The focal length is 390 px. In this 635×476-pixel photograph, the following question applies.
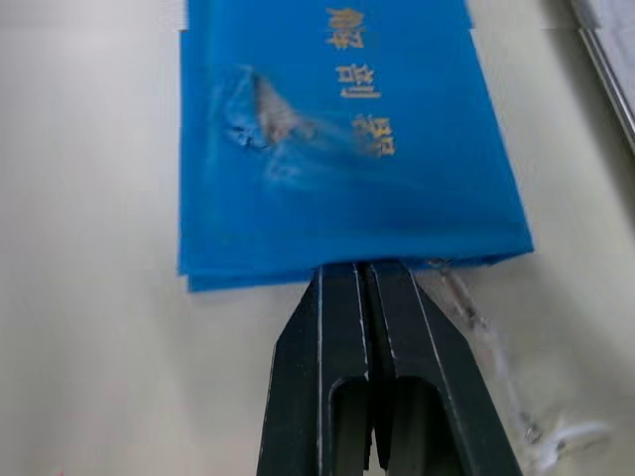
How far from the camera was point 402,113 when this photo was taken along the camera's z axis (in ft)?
0.346

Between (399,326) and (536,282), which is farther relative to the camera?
(536,282)

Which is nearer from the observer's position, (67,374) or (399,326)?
(399,326)

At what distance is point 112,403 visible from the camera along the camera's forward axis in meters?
0.092

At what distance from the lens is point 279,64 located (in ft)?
0.343

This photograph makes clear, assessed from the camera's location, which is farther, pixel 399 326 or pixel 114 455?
pixel 114 455

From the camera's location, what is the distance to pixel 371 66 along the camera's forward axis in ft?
0.359

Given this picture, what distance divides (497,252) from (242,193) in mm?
62

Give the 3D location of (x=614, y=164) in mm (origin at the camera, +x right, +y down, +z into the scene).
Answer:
(102, -24, 132)

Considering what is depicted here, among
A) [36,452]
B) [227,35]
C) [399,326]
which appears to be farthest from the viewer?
[227,35]

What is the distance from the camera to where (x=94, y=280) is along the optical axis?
98mm

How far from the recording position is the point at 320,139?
0.100 m

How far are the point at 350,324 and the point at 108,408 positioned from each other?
6.6cm

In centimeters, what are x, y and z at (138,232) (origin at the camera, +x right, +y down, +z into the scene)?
(-4.7, 0.0, 10.2)

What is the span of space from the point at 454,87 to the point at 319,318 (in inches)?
3.16

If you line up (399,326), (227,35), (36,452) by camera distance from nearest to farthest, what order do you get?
(399,326) < (36,452) < (227,35)

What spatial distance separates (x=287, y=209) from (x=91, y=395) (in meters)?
0.064

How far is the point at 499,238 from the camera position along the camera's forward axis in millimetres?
94

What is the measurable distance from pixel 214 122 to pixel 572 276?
0.111 metres

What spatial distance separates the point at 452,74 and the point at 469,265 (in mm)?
55

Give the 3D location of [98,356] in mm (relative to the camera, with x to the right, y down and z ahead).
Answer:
(-53, 30, 94)

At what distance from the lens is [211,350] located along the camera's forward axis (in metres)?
0.096

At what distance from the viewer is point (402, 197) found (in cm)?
9.5
